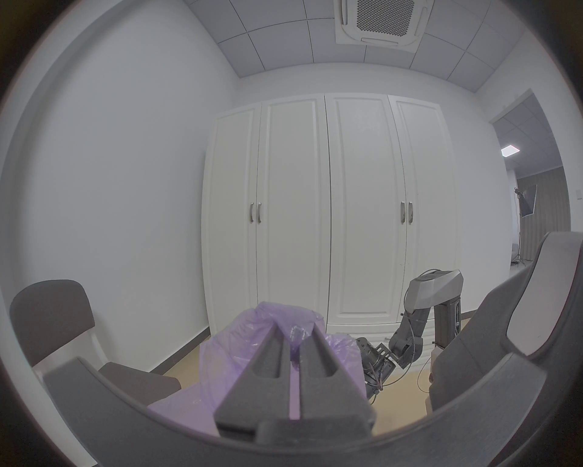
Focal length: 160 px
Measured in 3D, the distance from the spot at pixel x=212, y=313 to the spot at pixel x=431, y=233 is 142.1 centimetres.
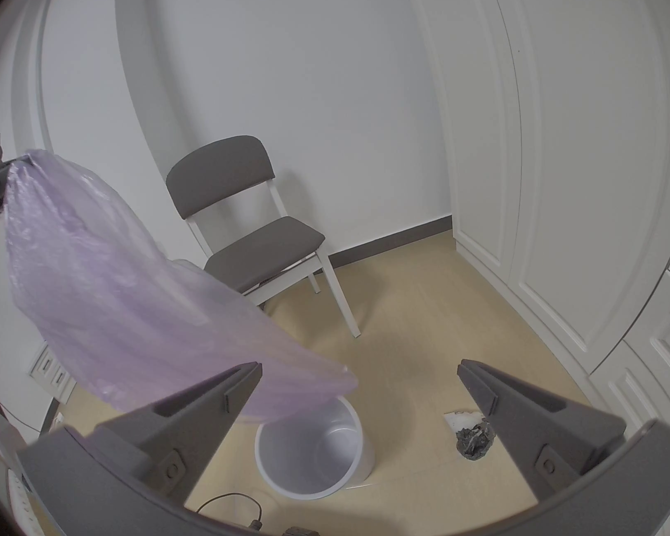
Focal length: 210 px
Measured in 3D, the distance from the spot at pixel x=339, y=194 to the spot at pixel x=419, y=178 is 41.7 centimetres.
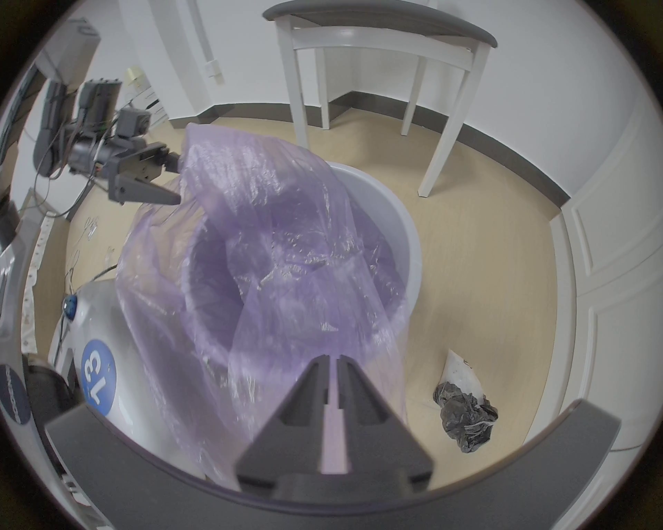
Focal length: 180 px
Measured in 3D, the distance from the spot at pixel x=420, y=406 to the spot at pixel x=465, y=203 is 56.5 centimetres.
